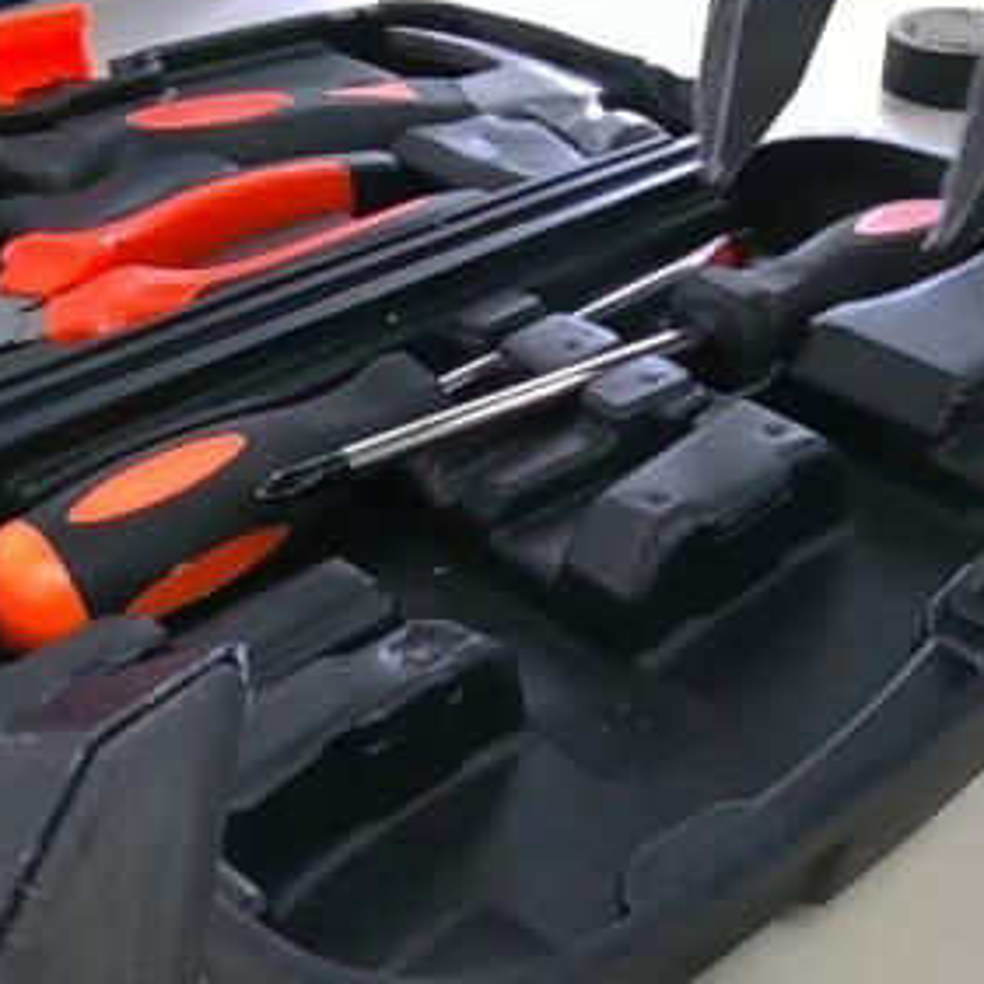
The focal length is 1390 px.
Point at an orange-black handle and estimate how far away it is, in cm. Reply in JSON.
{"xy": [138, 541], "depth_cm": 20.2}
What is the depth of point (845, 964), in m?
0.165
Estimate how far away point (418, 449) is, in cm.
22.7
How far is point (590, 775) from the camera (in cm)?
19.1
